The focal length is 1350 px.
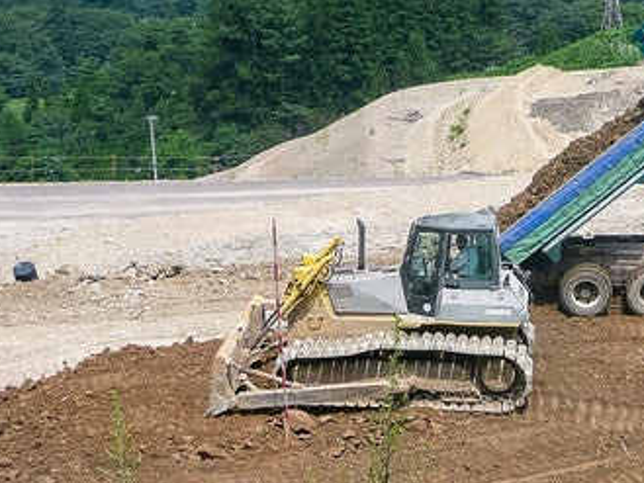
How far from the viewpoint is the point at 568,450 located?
13453 mm

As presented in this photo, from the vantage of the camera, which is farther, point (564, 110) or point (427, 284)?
point (564, 110)

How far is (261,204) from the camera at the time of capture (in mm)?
29570

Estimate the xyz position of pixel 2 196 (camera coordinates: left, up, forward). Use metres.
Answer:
(7.77, 1.09, 34.46)

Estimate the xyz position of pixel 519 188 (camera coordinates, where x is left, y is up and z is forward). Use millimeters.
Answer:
(-4295, 1157, 29205)

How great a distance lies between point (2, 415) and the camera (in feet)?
51.7

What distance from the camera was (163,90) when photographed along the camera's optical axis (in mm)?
61707

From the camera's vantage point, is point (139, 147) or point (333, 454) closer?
point (333, 454)

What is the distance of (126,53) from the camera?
67.8m

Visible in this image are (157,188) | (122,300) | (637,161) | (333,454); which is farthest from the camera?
(157,188)

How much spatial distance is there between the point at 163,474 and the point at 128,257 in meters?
11.3

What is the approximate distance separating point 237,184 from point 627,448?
22083mm

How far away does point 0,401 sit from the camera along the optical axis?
53.4ft

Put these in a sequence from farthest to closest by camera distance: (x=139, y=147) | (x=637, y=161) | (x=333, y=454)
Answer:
(x=139, y=147)
(x=637, y=161)
(x=333, y=454)

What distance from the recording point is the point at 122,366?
17.1m

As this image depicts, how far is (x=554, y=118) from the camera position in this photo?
40.3 metres

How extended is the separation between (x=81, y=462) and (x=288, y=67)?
45145mm

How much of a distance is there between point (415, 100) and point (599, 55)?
8.37 m

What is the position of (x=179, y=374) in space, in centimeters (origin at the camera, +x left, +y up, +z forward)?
(170, -160, 1653)

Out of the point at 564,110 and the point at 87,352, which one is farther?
the point at 564,110

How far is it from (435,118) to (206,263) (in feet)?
72.6

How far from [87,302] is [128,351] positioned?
438 centimetres

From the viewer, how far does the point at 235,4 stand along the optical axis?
5714cm
